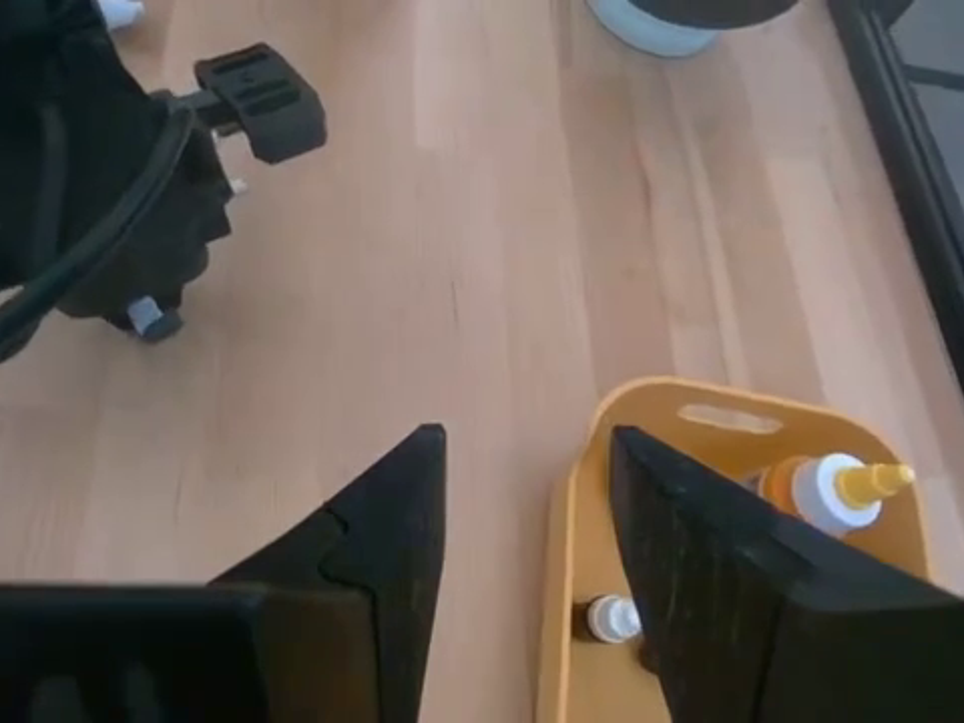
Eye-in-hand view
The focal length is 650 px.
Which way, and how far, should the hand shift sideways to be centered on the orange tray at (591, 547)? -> Right 5.1 cm.
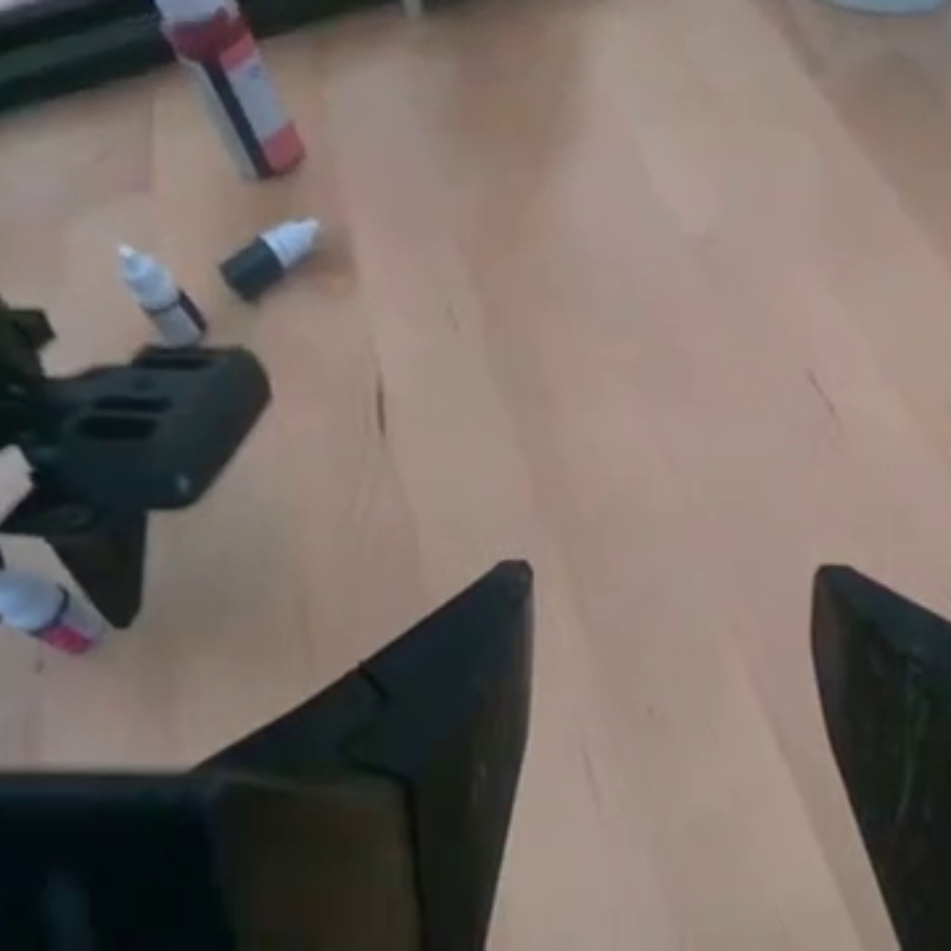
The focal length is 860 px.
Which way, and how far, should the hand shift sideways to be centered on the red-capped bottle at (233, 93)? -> Left 17.7 cm.
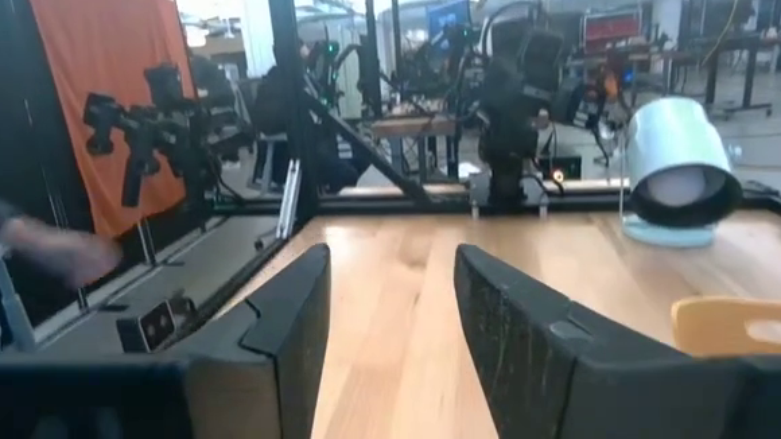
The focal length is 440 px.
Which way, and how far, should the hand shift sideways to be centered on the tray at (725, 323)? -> Right 24.3 cm.
